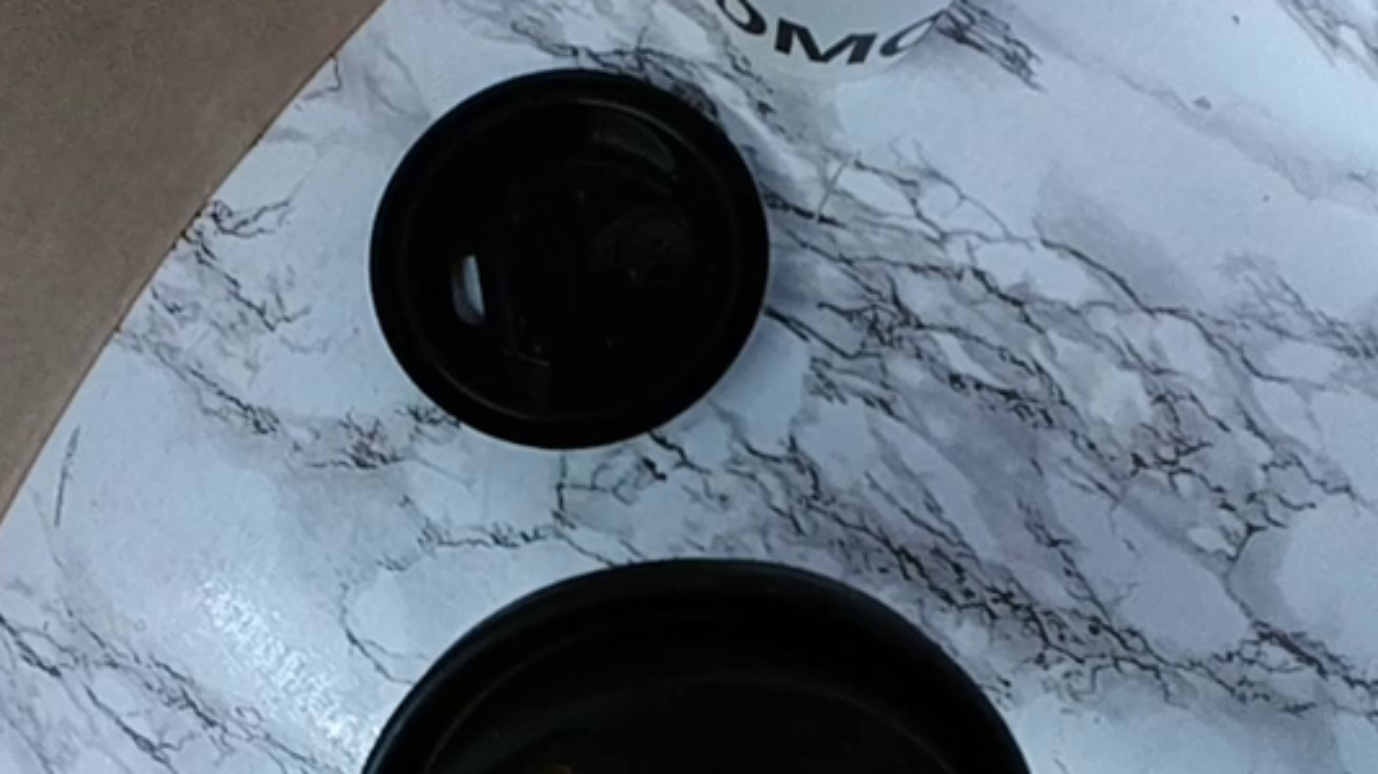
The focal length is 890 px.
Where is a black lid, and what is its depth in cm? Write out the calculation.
Pixel: (571, 236)
Endpoints: (372, 260), (767, 260)
Span in the image = 767 − 372 = 395 px
Physical span ≈ 9.0 cm
Depth = focal length × physical span ÷ span in the image = 890 × 9.0 ÷ 395 = 20.3 cm
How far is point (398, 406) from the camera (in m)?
0.211
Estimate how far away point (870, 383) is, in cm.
21.3
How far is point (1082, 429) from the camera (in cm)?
21.3
